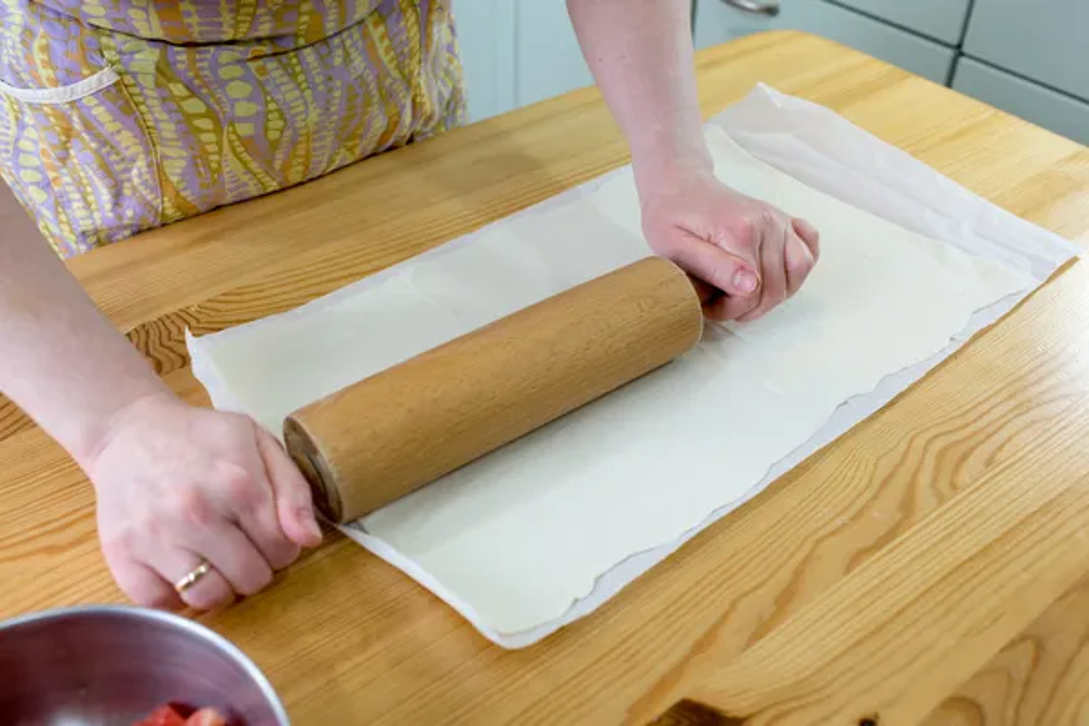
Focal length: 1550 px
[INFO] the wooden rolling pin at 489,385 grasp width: 5.7cm
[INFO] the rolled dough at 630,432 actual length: 42.0cm
